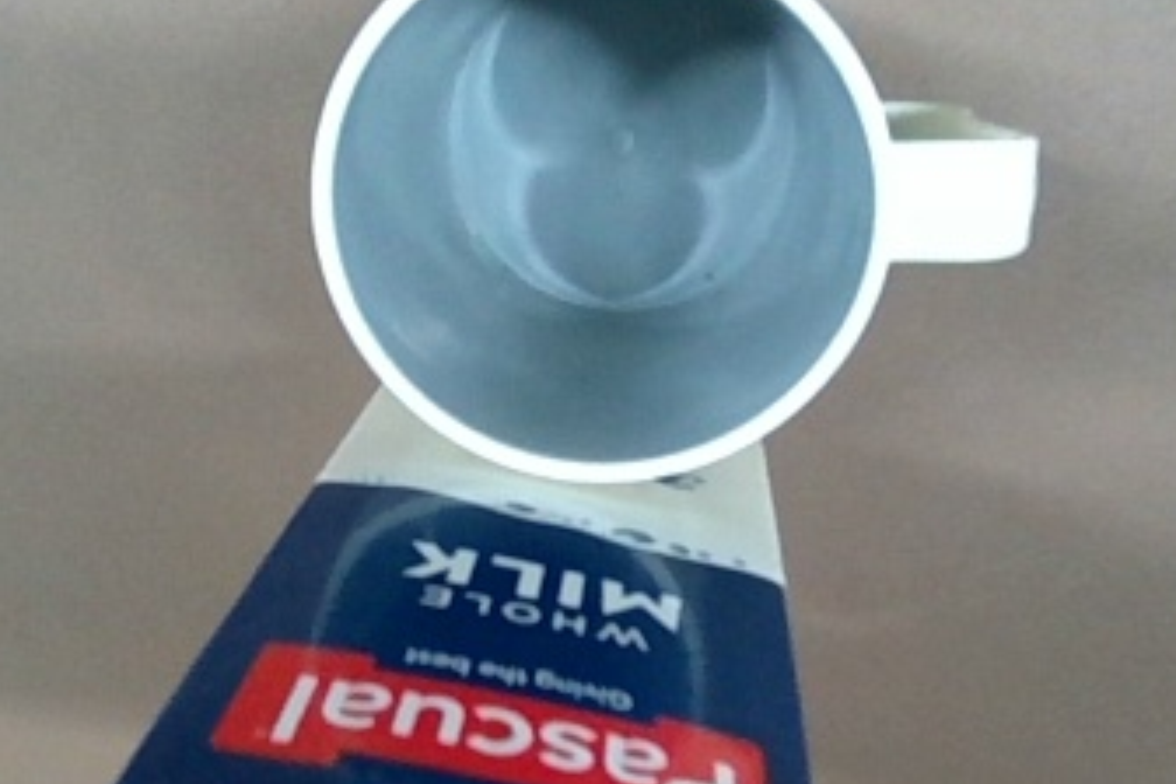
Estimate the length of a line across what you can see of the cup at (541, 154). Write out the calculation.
Actual size ≈ 8.2 cm
Opposite edges: (362, 33), (844, 358)
Size in the image = √((844 - 362)² + (358 - 33)²) = 581 px
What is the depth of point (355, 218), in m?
0.20
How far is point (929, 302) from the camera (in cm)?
29.0
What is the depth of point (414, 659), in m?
0.15
